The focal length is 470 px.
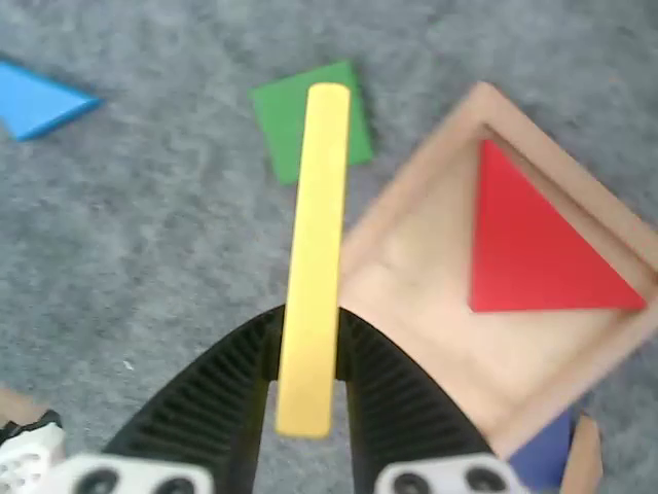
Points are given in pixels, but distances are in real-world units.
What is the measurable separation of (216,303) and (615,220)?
0.551ft

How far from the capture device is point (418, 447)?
82mm

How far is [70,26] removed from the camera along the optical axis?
0.576 ft

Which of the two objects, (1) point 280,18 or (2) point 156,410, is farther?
(1) point 280,18

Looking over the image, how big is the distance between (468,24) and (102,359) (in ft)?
0.690

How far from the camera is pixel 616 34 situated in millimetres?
168

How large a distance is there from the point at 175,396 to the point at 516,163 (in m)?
0.149

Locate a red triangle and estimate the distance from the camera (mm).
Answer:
(545, 258), 190 mm

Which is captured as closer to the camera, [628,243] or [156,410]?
[156,410]

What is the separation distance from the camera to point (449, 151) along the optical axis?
18.2cm

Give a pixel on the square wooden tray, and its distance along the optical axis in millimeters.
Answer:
(411,258), 196 millimeters

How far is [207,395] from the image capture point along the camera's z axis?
9.4 centimetres

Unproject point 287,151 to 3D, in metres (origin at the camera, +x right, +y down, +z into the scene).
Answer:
(-0.014, -0.034, 0.178)

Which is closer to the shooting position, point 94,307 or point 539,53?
point 539,53

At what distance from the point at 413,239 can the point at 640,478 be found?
0.575 feet

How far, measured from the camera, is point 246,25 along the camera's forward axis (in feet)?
0.579

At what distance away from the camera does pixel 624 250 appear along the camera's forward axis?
0.620ft

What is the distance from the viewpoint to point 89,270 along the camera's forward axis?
20.3 centimetres

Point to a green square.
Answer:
(283,124)

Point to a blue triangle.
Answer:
(41, 103)

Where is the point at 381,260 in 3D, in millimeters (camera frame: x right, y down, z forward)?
(25, 8, 196)
